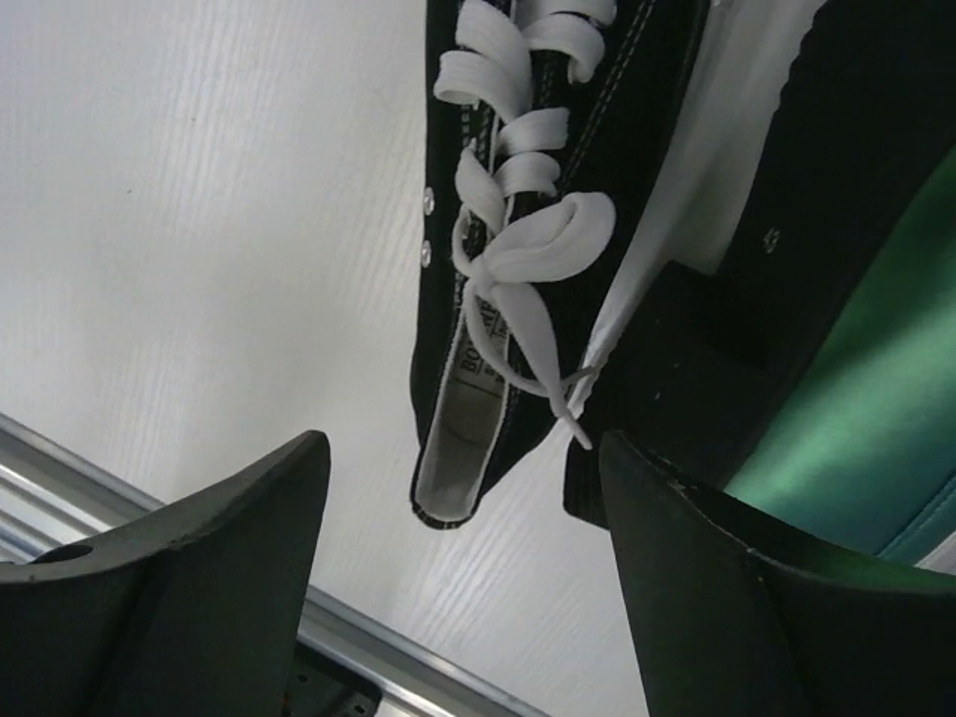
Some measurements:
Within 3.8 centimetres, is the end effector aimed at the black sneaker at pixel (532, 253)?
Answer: No
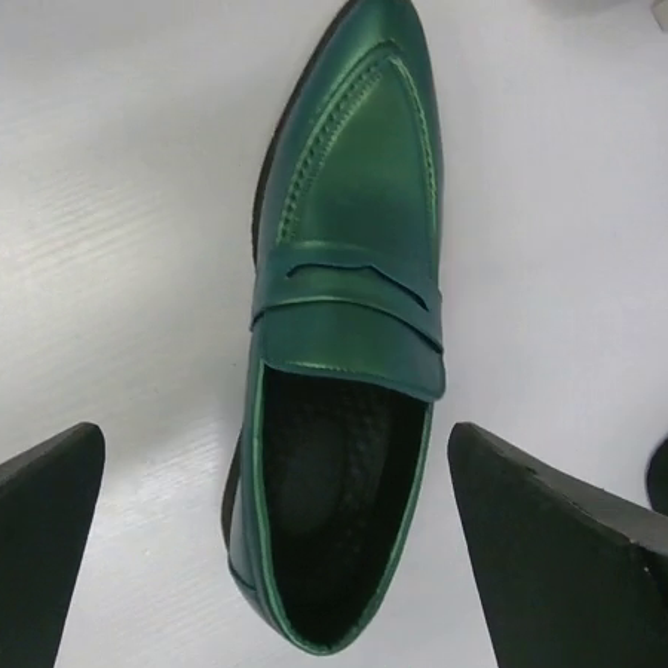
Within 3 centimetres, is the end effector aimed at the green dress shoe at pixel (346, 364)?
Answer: No
